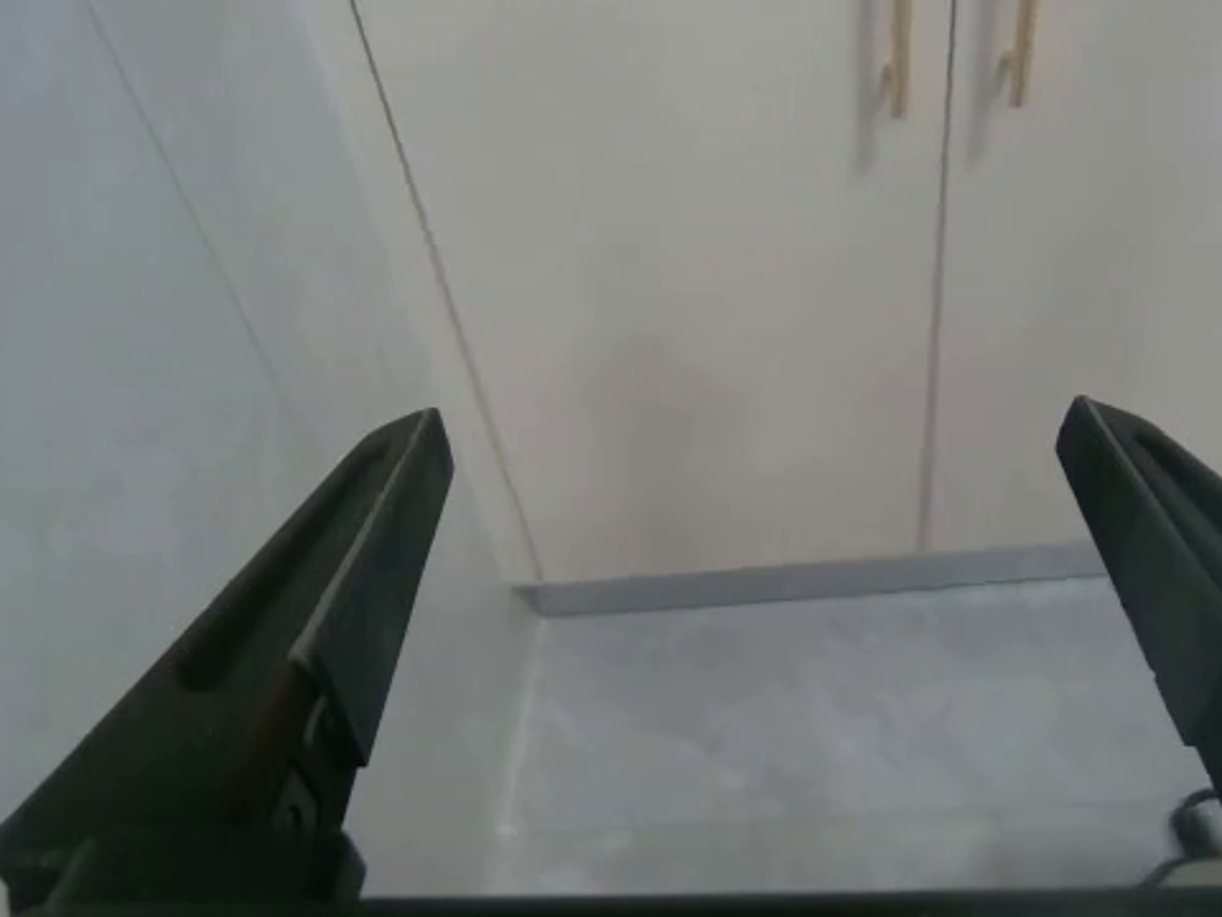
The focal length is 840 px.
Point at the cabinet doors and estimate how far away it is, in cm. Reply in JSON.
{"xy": [726, 255], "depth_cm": 64.6}
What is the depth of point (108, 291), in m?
0.396
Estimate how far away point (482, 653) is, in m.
0.778
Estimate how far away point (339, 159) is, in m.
0.585
